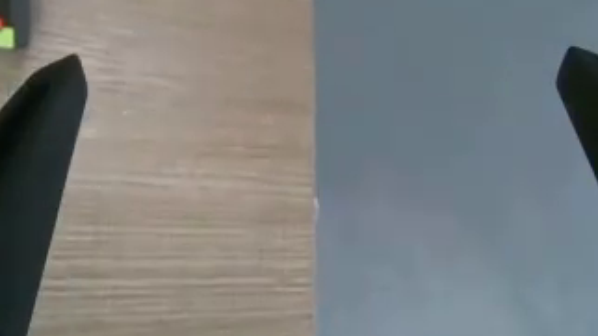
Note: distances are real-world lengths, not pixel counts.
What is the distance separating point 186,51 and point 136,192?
0.269 ft

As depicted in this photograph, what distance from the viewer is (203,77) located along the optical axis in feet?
1.090

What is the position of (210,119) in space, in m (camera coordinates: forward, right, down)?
(0.331, -0.048, -0.027)

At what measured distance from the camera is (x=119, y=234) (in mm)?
304

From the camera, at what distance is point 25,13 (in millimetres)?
247

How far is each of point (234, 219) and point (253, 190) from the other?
0.76 inches

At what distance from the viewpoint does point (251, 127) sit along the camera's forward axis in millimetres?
340

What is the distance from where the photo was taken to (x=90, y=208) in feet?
0.982

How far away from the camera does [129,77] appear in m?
0.314

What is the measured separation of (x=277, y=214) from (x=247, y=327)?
0.199ft

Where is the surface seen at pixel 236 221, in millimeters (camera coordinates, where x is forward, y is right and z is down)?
(329, -33, 28)

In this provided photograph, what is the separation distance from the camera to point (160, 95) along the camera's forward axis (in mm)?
321

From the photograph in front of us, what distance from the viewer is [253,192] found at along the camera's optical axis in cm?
33.6

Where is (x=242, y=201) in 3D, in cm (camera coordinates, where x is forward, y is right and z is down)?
(33.2, -3.0, 1.7)

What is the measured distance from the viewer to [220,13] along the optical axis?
1.120 feet

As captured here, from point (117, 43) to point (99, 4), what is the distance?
0.023 m
